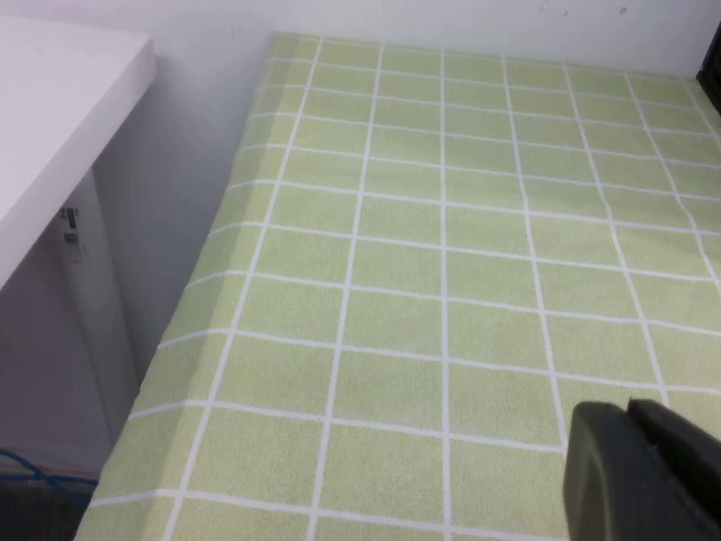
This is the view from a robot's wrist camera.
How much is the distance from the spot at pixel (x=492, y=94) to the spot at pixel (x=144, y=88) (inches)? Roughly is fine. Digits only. 10
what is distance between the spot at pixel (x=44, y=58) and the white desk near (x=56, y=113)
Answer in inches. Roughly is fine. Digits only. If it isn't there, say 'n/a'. 3
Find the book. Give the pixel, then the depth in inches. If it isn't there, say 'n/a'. n/a
